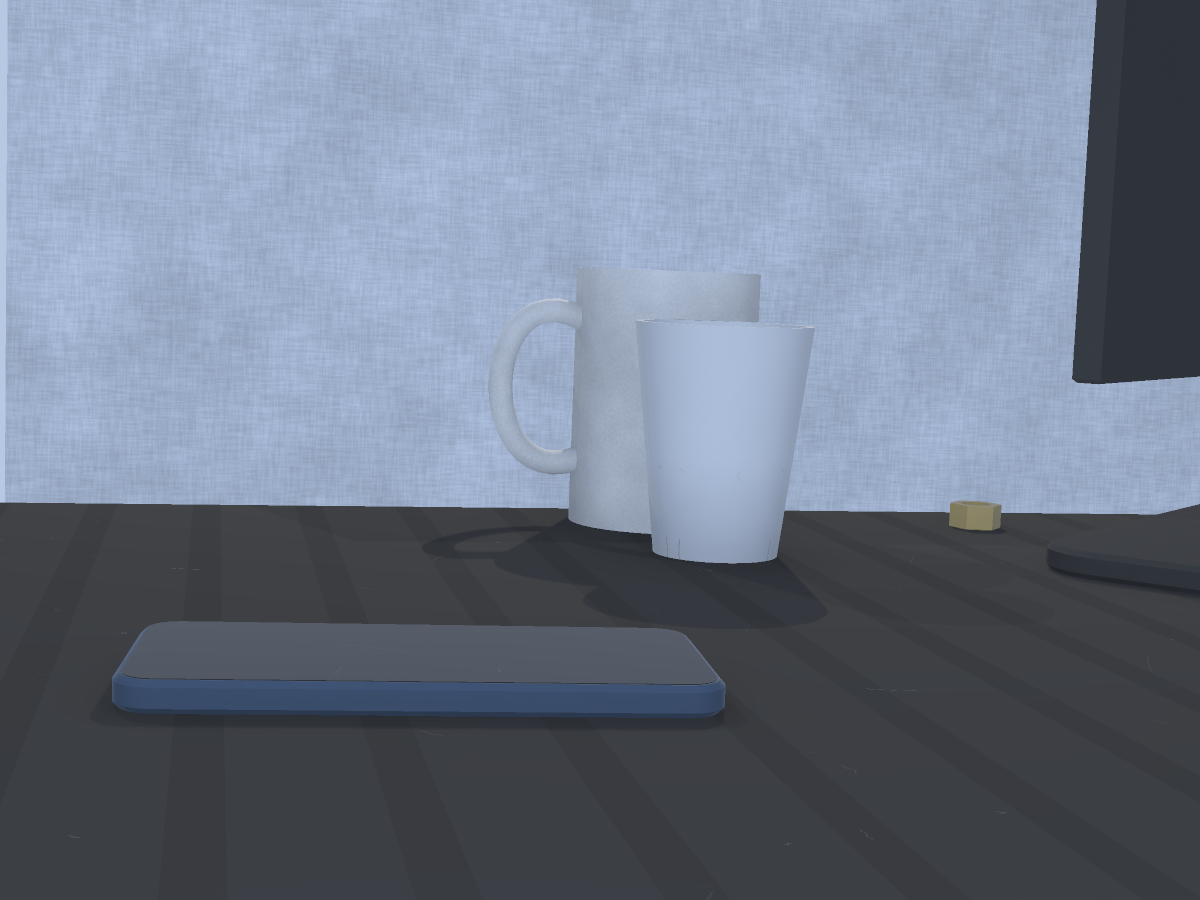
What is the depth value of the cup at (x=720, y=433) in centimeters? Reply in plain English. It's 65.4 centimeters away.
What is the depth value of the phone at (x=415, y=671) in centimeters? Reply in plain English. It's 43.5 centimeters away.
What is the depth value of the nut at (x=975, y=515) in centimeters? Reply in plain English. It's 77.7 centimeters away.
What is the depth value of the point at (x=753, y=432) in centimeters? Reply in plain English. It's 65.6 centimeters away.
